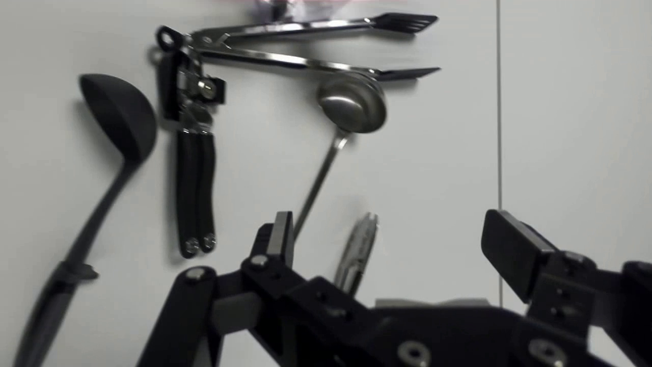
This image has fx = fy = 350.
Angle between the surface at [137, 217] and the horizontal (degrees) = 0
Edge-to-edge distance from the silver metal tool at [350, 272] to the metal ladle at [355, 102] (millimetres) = 63
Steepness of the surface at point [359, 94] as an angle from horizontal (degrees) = 63
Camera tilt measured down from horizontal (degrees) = 66
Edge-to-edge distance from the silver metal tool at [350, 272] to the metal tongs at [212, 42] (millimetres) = 178
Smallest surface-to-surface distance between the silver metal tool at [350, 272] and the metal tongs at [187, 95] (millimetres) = 167
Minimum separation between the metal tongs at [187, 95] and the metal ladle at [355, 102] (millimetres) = 105
